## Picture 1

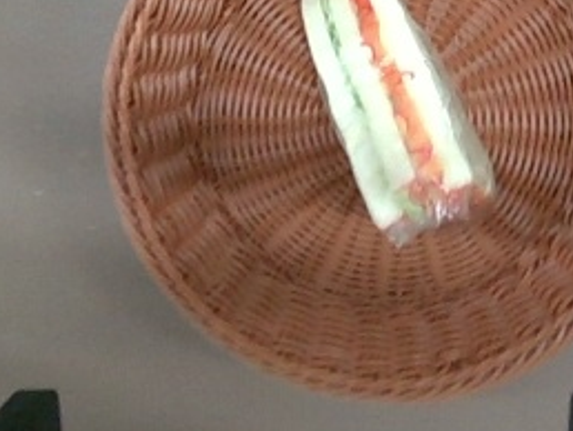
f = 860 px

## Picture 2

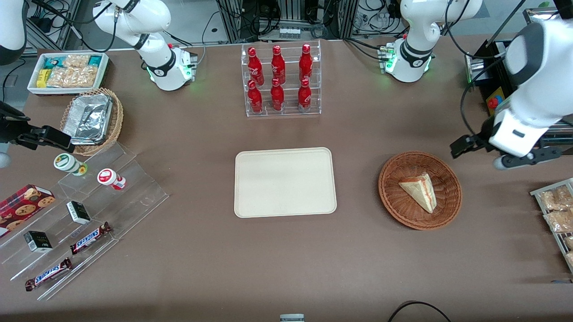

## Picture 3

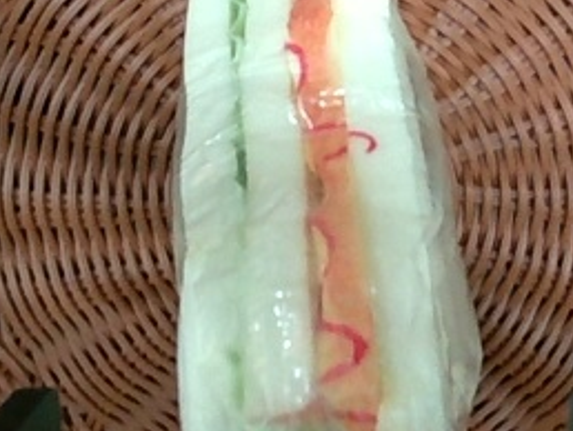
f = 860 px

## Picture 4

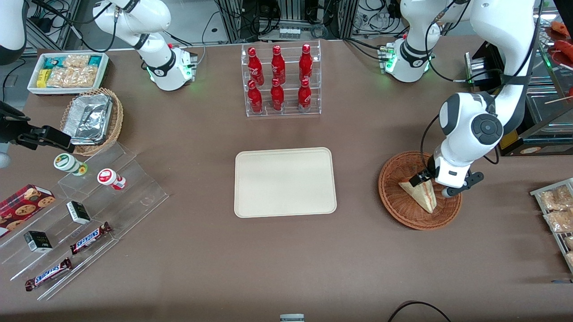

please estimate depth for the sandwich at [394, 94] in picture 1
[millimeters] 375 mm
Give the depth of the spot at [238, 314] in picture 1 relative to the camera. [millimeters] 474 mm
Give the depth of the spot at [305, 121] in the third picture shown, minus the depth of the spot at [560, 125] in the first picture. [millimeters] -284 mm
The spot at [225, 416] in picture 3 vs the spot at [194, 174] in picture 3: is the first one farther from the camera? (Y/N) N
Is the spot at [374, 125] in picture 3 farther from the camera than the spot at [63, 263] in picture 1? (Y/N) N
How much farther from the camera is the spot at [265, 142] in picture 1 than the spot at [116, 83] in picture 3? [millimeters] 224 mm
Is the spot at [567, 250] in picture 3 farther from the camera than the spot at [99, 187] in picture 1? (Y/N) N
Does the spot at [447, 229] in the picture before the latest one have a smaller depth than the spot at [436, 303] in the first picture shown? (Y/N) Y
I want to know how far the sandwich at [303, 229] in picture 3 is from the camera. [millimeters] 160 mm
